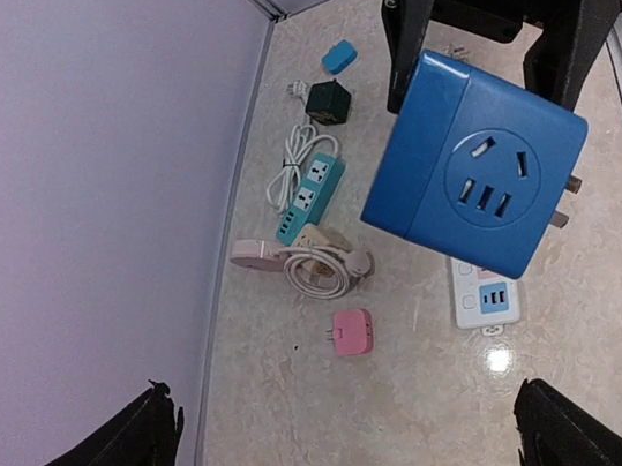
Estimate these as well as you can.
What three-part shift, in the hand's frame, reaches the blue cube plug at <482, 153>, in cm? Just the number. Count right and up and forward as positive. [4.2, 5.1, 5.0]
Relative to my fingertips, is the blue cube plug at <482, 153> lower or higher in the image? higher
